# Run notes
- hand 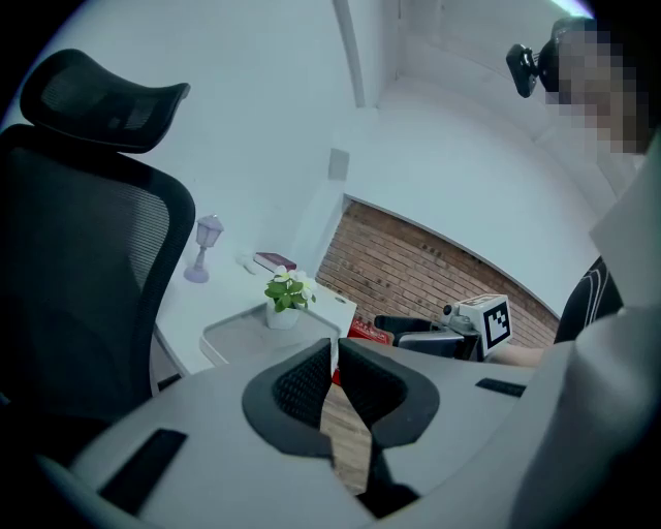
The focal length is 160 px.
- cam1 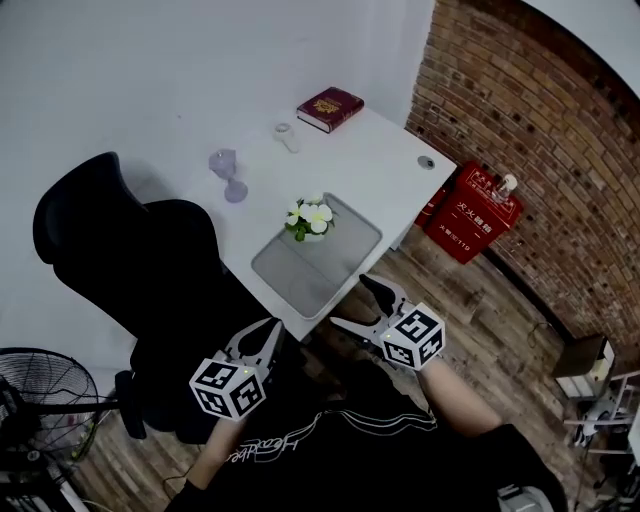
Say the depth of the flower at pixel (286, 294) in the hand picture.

11.8 inches

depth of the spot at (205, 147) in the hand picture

12.8 inches

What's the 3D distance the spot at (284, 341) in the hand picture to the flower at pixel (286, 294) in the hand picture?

4.1 inches

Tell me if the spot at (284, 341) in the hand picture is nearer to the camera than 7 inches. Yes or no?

no

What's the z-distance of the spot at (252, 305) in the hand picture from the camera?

16.2 inches

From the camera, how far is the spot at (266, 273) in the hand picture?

27.3 inches

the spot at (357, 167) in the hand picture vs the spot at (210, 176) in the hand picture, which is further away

the spot at (357, 167) in the hand picture

